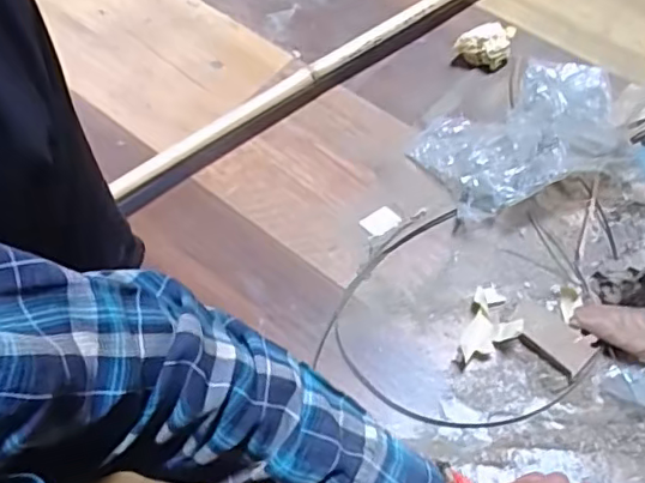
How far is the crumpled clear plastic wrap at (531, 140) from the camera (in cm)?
71.3
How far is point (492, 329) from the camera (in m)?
0.607
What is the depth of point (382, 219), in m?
0.706
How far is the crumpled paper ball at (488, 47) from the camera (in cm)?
79.1
